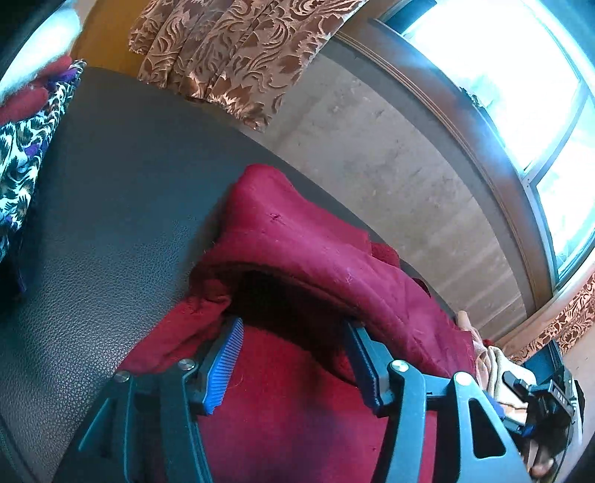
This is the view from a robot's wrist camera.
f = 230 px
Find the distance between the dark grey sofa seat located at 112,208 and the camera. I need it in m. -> about 0.130 metres
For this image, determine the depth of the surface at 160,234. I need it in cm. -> about 14.8 centimetres
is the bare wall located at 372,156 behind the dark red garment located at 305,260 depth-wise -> yes
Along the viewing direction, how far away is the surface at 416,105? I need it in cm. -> about 41.2 centimetres
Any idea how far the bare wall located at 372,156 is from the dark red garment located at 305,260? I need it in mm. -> about 532 millimetres
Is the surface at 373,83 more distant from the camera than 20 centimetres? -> yes
